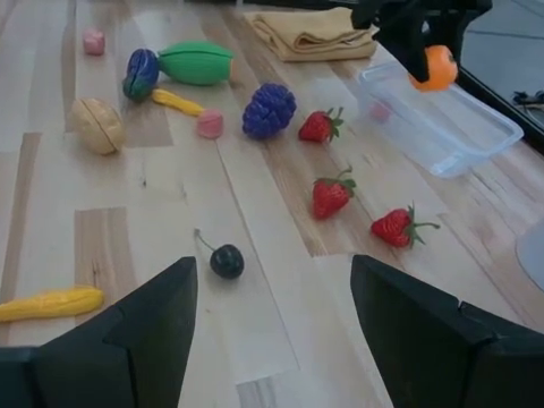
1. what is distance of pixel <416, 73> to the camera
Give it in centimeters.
43.9
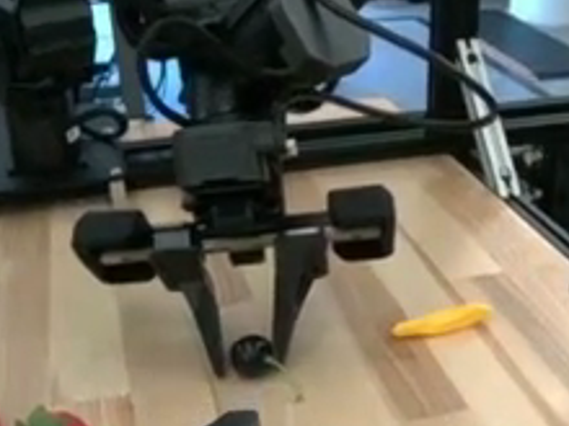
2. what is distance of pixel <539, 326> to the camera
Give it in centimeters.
52.1
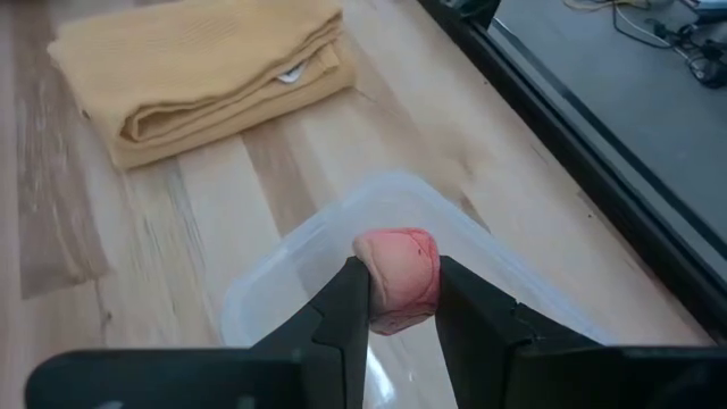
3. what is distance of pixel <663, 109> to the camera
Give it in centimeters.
183.3
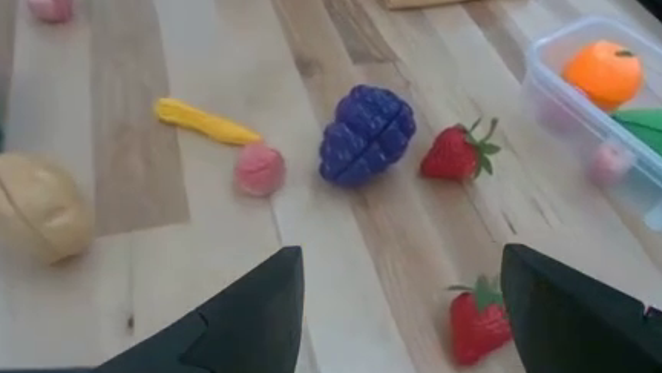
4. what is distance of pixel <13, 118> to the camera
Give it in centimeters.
29.3
